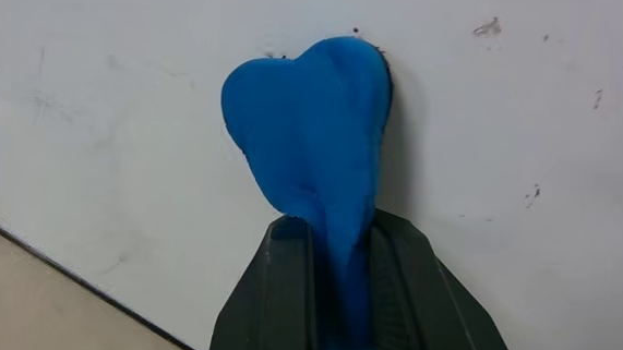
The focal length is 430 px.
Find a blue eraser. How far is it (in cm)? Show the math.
Pixel: (306, 118)
Endpoints: (296, 59), (369, 318)
Apparent size = sqrt((369 - 296)^2 + (318 - 59)^2) = 269 px
True size ≈ 5.6 cm
Distance from the camera = focal length * true size / apparent size = 430 * 5.6 / 269 = 9.0 cm
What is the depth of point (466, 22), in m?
0.082
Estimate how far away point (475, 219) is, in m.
0.099
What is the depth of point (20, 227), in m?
0.180
